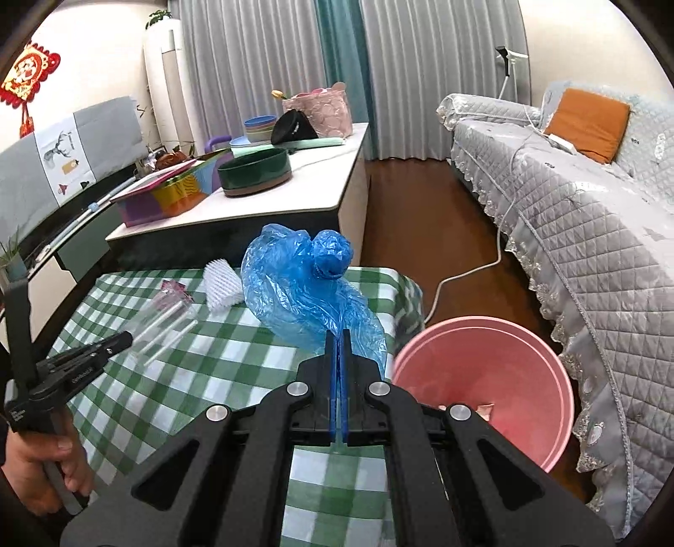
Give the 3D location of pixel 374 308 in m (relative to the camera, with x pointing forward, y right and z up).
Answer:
(0.317, 0.047, -0.040)

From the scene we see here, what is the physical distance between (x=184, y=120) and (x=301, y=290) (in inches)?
86.41

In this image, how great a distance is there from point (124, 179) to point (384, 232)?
5.617 ft

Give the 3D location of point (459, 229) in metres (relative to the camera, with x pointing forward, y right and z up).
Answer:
(1.034, 0.538, 0.203)

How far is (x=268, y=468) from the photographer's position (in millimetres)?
47

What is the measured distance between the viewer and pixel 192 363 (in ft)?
0.908

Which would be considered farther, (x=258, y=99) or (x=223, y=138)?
(x=258, y=99)

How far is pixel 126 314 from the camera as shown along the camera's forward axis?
36.6 cm

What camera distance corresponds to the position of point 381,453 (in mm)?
180

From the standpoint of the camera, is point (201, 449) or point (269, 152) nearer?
point (201, 449)

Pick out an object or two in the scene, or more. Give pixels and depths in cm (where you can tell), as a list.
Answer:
- grey quilted sofa (590,211)
- pink bin (485,379): 35.0 cm
- crumpled blue plastic bag (303,285): 13.0 cm
- white cable (464,274)

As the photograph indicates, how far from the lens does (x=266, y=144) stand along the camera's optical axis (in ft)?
2.464

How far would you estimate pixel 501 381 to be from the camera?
32.6 cm

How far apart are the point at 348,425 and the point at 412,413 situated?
0.063ft

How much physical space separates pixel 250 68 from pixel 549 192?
2.257 meters

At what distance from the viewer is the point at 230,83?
1641mm

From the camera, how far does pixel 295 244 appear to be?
138 mm

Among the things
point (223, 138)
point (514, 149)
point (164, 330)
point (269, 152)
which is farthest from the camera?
point (223, 138)
